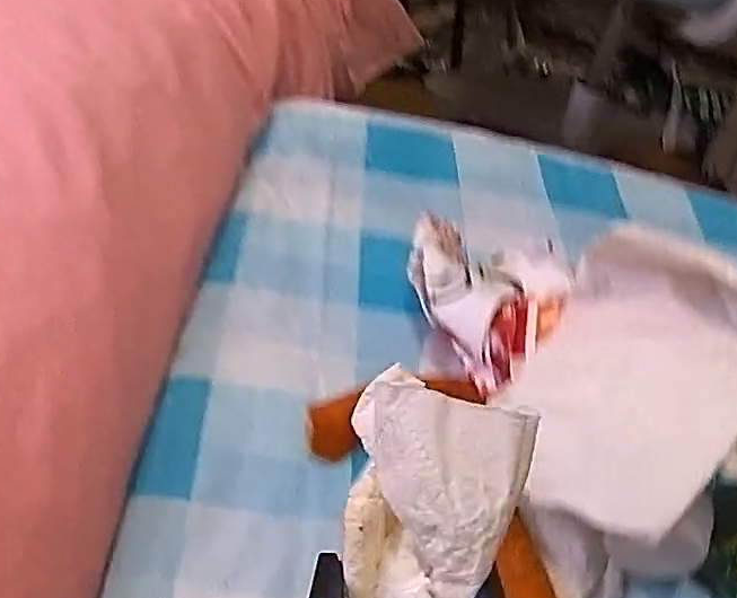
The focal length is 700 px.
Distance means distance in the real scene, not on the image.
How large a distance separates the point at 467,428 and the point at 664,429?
0.447ft

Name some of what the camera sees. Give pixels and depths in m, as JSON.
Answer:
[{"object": "table", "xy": [288, 368], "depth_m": 0.283}, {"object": "crumpled tissue", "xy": [435, 524], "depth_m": 0.102}]

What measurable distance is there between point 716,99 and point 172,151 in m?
1.428

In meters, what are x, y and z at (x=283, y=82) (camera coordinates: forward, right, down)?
(0.478, -0.060, -0.155)

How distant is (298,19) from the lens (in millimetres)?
524

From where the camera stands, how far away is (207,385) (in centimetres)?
26.8

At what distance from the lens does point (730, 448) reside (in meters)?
0.211

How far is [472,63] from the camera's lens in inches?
58.24

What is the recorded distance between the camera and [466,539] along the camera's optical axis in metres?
0.101

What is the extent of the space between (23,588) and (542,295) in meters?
0.223

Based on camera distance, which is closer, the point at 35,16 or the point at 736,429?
the point at 736,429

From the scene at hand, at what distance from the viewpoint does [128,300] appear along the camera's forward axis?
0.851ft

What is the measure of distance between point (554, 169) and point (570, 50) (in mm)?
1233

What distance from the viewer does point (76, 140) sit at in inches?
11.72

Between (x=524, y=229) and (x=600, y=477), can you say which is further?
(x=524, y=229)

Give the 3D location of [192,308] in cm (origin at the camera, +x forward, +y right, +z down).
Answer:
(29.7, -7.6, 0.3)

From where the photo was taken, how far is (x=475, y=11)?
148.2cm

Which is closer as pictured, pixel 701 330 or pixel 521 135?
pixel 701 330
